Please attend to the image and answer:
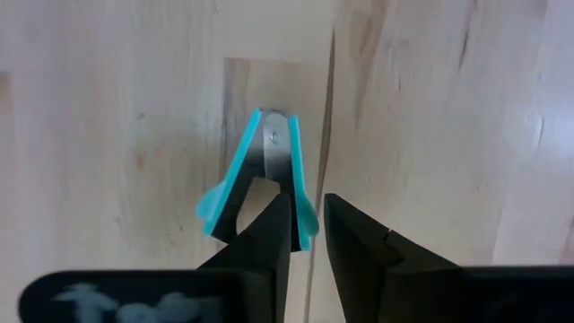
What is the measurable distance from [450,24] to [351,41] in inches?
1.67

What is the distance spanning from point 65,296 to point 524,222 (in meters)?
0.175

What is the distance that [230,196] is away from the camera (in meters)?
0.112

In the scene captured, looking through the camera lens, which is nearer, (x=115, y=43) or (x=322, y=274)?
(x=115, y=43)

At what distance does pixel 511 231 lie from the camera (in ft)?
0.455

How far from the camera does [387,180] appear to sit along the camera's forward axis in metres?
0.132

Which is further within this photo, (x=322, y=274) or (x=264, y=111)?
(x=322, y=274)

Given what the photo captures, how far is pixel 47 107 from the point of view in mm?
124

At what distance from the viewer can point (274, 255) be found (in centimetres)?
6.4

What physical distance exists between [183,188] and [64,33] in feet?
0.262

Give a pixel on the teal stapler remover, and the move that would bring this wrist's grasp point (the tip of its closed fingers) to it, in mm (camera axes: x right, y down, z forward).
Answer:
(268, 157), offset (-17, -19, 3)

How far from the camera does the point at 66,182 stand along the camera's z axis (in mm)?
130

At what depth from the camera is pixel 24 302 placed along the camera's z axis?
33 mm

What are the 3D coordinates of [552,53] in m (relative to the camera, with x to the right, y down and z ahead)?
(0.114, -0.045, 0.124)

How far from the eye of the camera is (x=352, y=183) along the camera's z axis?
0.132 meters

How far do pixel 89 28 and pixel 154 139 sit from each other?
51mm

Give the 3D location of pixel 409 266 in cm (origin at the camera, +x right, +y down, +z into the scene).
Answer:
(2.5, 2.2, 5.9)
